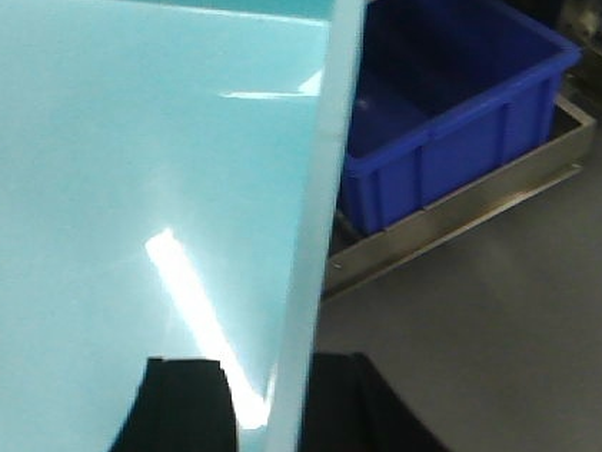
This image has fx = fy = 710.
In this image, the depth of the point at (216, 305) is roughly 19.5 cm.
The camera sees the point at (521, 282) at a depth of 110.1 cm.
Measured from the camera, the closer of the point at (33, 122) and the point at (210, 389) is the point at (210, 389).
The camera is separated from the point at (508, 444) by 99.6 cm.
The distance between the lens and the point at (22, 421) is 18.9 cm.
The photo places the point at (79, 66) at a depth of 21.4 cm.
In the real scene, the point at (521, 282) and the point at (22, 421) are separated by 99.8 cm, point to point.
